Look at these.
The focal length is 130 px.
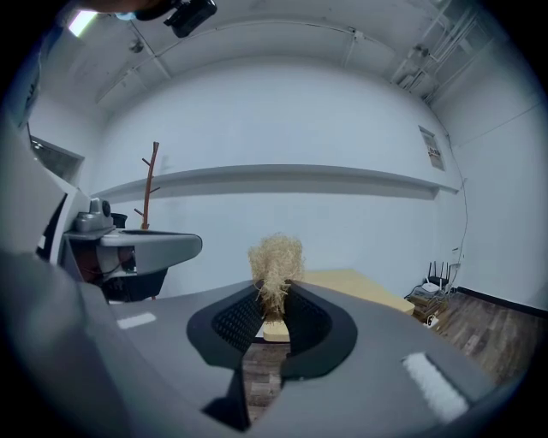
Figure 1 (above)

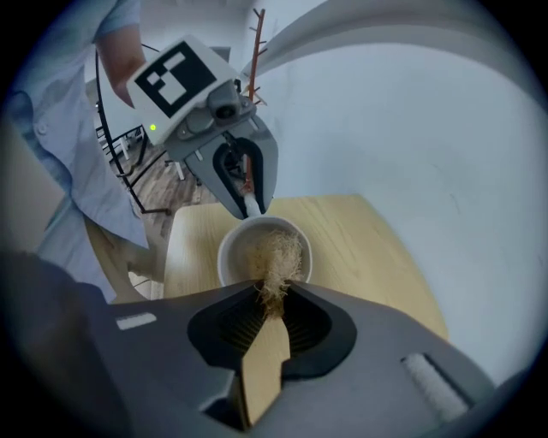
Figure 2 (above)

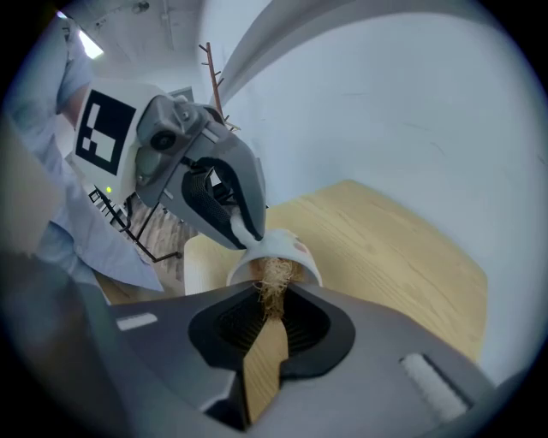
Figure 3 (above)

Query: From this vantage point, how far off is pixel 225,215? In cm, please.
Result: around 14 cm
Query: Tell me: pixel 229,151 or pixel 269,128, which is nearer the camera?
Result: pixel 229,151
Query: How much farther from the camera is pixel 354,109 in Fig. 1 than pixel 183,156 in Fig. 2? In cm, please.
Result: 72 cm
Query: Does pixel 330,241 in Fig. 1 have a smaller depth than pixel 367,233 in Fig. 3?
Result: no
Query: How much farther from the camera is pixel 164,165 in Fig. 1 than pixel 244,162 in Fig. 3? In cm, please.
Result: 72 cm
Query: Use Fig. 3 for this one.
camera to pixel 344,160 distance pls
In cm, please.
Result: around 46 cm
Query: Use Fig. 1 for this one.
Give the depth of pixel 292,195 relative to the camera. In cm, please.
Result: around 94 cm
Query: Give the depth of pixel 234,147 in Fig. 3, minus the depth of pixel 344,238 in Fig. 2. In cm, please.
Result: -20 cm
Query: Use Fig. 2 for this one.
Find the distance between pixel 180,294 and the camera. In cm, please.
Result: around 16 cm
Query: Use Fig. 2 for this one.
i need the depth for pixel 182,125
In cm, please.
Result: around 9 cm
